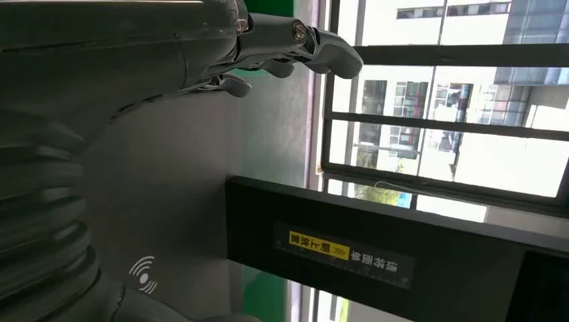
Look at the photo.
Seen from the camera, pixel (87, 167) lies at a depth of 24.5 cm.
